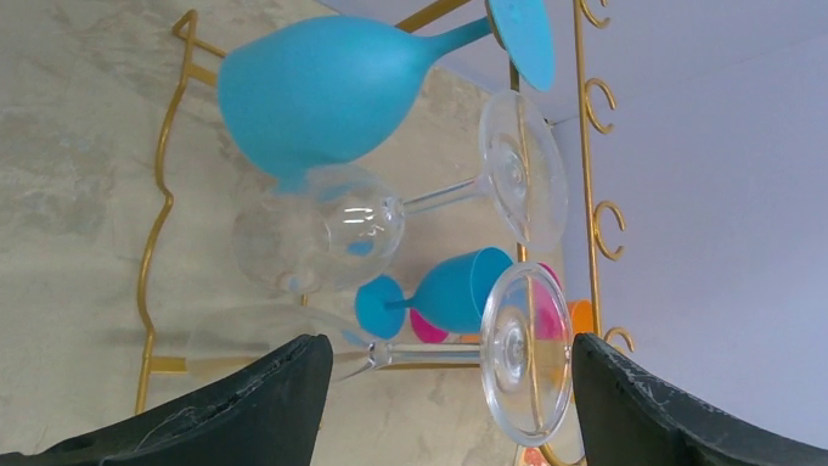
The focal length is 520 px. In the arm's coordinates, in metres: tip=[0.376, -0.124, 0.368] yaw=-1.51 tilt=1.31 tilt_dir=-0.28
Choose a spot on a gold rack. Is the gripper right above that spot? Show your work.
Gold rack: pixel (158, 365)
Going straight down, the gripper lands at: (63, 387)
Gap right in the image ≈ 0.057 m
Gap up in the image ≈ 0.021 m
Image right, in the arm's axes = (cos(yaw), sin(yaw)) = (cos(-1.51), sin(-1.51)) = (0.061, -0.998)
Image up, in the arm's axes = (-sin(yaw), cos(yaw)) = (0.998, 0.061)
Move = gap right × image right + gap up × image up = 0.057 × (0.061, -0.998) + 0.021 × (0.998, 0.061) = (0.024, -0.056) m
New position = tip + move = (0.376, -0.124) + (0.024, -0.056) = (0.400, -0.180) m
Length of the move = √(0.024² + (-0.056)²) = 0.061 m
Lined up (within 0.02 m)? 0.061 ≥ 0.02, so no
